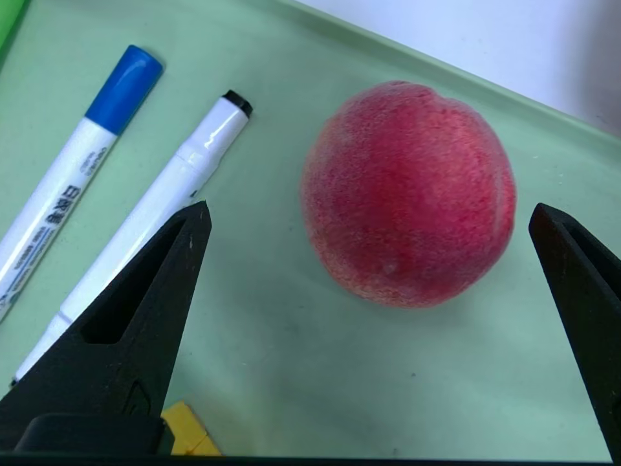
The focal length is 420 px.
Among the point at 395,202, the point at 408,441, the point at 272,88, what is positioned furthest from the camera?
the point at 272,88

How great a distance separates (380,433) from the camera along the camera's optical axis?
0.17 metres

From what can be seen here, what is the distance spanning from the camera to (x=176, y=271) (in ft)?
0.34

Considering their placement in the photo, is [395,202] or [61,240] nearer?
[395,202]

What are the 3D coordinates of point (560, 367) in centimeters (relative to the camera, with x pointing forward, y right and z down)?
(16.9, 10.4, 5.6)

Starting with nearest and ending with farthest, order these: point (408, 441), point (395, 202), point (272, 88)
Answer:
1. point (395, 202)
2. point (408, 441)
3. point (272, 88)

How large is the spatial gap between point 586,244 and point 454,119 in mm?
47

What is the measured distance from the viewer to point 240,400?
17.9 cm

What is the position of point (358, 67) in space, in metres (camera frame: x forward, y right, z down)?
(0.189, 0.022, -0.074)

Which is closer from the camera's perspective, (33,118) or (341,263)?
(341,263)

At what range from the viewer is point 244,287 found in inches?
7.23

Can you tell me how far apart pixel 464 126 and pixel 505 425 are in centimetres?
12.9

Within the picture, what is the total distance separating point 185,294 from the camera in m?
0.11

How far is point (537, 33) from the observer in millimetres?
187

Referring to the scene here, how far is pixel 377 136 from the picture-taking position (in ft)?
0.36

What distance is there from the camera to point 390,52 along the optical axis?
18.3 centimetres

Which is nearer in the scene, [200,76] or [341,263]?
[341,263]

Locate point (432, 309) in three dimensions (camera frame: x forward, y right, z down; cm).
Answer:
(17.6, 5.2, 3.2)

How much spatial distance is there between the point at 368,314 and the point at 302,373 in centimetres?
3.8

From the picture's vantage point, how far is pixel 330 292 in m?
0.18

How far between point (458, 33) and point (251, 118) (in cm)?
10.3

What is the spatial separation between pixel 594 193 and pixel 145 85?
0.20m

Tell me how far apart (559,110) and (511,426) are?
137 mm
